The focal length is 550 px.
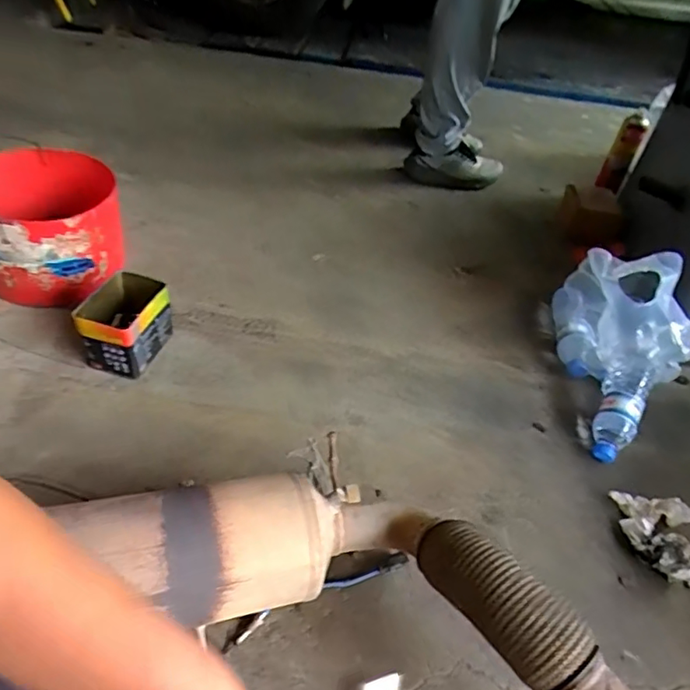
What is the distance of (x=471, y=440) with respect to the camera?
0.867 m

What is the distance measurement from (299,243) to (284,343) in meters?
0.261

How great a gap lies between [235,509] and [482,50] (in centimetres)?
116.0

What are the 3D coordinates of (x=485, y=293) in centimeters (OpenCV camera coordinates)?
(29.4, -10.8, 115.0)

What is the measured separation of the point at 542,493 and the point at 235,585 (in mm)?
484

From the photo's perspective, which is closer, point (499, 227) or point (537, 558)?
point (537, 558)

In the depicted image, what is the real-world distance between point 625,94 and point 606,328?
171.6 cm

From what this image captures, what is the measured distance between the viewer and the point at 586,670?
0.502 m

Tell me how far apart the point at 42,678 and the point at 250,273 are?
0.792 metres

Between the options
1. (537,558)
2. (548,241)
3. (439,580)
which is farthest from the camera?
(548,241)

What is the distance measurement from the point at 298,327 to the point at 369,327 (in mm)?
130

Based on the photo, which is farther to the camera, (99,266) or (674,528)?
(99,266)

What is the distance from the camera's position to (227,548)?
1.823 ft

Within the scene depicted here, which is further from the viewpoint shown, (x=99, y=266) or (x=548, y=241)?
(x=548, y=241)

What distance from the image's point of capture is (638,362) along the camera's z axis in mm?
904

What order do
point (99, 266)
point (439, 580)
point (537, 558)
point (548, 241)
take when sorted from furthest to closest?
1. point (548, 241)
2. point (99, 266)
3. point (537, 558)
4. point (439, 580)

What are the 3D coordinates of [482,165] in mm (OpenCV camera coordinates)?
(366, -479, 1454)

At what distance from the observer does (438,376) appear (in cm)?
95.1

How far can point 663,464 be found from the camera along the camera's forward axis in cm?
85.2

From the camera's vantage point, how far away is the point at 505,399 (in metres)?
0.941

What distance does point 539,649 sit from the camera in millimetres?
512

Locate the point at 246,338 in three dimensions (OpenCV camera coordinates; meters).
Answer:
(-0.173, -0.011, 0.953)

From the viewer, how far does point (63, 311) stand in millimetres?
917
